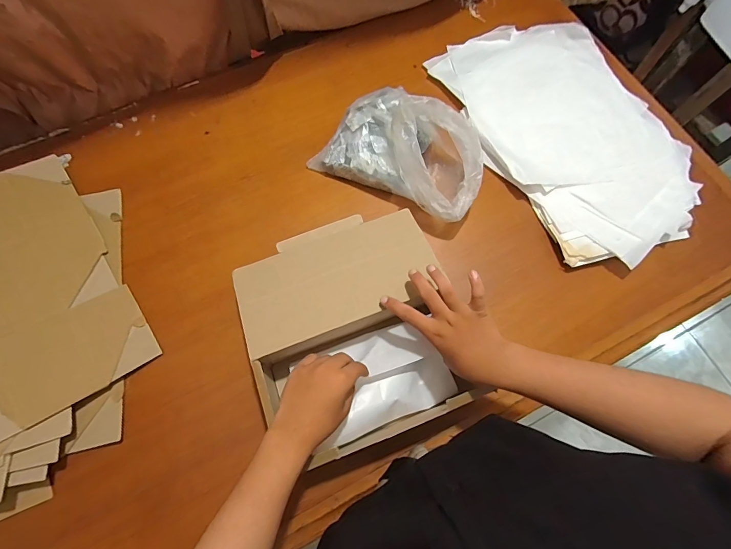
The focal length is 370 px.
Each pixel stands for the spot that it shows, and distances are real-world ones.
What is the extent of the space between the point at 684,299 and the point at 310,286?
0.59 m

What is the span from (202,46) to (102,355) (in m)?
0.55

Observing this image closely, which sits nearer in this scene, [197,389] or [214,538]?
[214,538]

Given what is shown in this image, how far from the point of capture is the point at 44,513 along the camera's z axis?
48.9 centimetres

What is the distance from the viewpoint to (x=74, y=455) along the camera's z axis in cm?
49.8

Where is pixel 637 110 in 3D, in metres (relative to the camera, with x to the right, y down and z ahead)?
(0.490, -0.296, 0.662)

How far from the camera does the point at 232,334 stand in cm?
55.4

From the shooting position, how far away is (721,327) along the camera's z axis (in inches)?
54.03

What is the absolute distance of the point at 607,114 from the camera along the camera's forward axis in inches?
25.96

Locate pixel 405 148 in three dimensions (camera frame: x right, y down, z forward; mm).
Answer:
(60, -188, 546)

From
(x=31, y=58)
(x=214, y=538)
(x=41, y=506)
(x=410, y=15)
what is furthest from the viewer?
(x=410, y=15)

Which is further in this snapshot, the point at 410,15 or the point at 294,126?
the point at 410,15

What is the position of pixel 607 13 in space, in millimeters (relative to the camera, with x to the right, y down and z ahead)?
(1012, -1091, 1534)

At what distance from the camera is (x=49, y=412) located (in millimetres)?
489

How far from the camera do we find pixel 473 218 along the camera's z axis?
0.62 m

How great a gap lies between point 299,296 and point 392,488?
0.831 feet

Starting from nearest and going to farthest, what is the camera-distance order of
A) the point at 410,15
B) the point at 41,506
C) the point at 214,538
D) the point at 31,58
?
the point at 214,538
the point at 41,506
the point at 31,58
the point at 410,15

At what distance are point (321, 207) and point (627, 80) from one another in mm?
630

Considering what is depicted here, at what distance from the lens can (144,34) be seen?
22.62 inches

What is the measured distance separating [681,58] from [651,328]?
1338 millimetres

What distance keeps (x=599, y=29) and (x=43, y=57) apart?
6.469 feet

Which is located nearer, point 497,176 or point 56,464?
point 56,464

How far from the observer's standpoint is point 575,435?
1.552 ft
